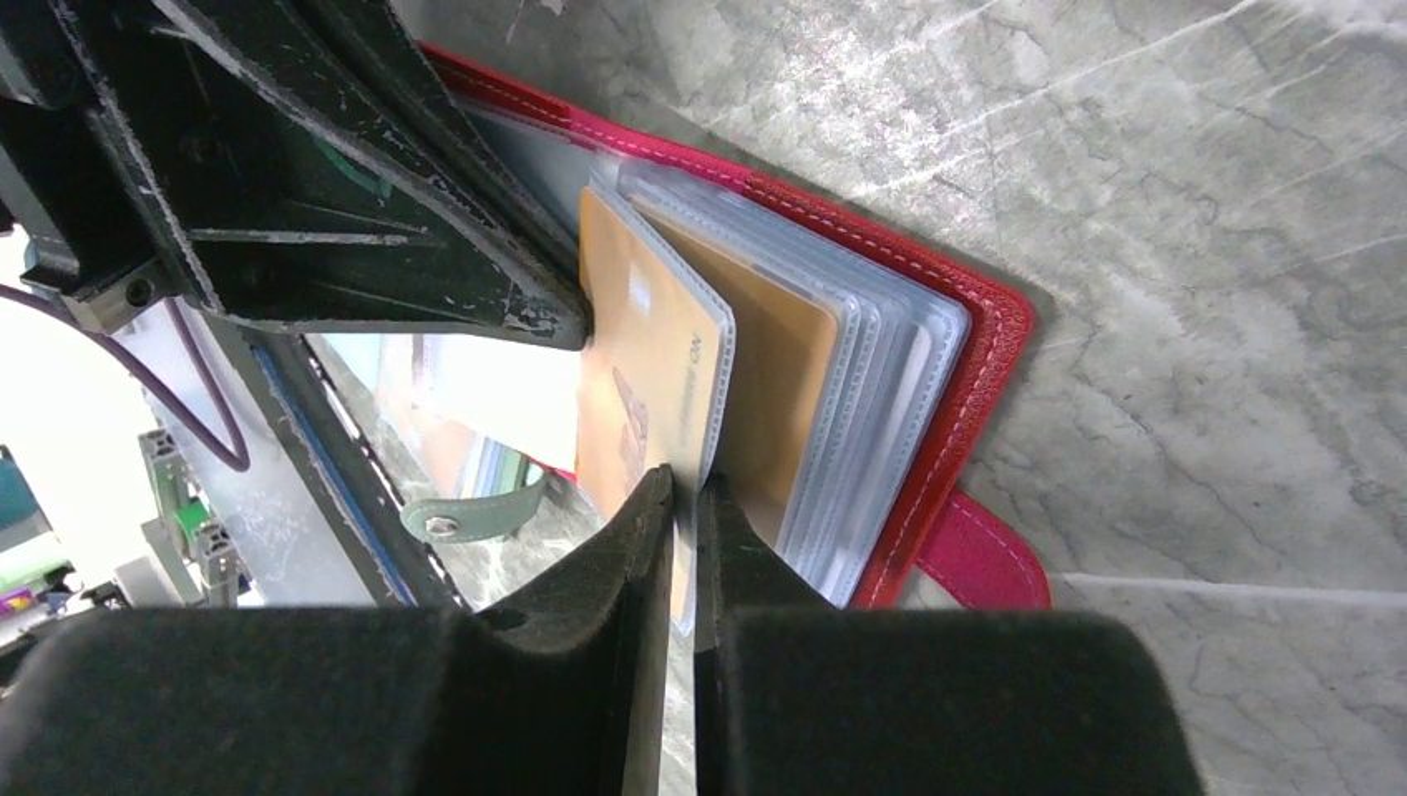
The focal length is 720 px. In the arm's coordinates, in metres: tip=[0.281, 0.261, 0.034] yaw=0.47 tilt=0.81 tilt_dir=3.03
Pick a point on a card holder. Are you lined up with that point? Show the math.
Card holder: pixel (989, 373)
Where the gripper would land if it went straight down: (761, 441)
Offset right in the image ≈ 0.049 m
Offset up in the image ≈ 0.033 m
Image right, in the arm's axes = (cos(yaw), sin(yaw)) = (cos(0.47), sin(0.47)) = (0.892, 0.453)
Image up, in the arm's axes = (-sin(yaw), cos(yaw)) = (-0.453, 0.892)
Move = offset right · image right + offset up · image up = 0.049 · (0.892, 0.453) + 0.033 · (-0.453, 0.892) = (0.029, 0.052) m
Target = tip + move = (0.281, 0.261) + (0.029, 0.052) = (0.310, 0.313) m
Distance to move = √(0.029² + 0.052²) = 0.060 m
Lined up (within 0.02 m)? 0.060 ≥ 0.02, so no
